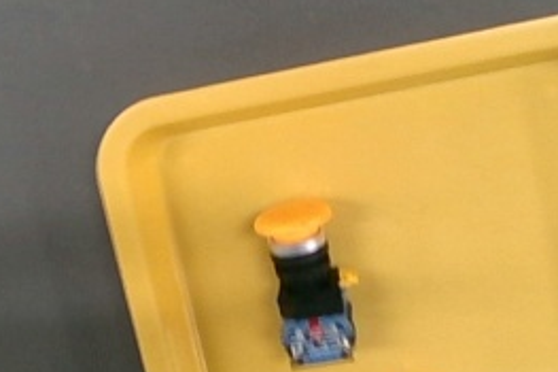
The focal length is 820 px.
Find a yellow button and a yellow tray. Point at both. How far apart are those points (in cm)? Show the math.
Yellow button: pixel (289, 222), depth ~ 39.8 cm
Yellow tray: pixel (493, 166), depth ~ 40.7 cm
Gap across the image ~ 10.6 cm
Depth gap = 40.7 - 39.8 = 0.9 cm
Distance = sqrt(gap across the image**2 + depth gap**2) = sqrt(10.6**2 + 0.9**2) = 10.6 cm
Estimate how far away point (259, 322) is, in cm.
44.3
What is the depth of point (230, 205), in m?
0.43
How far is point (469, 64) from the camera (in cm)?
37.9
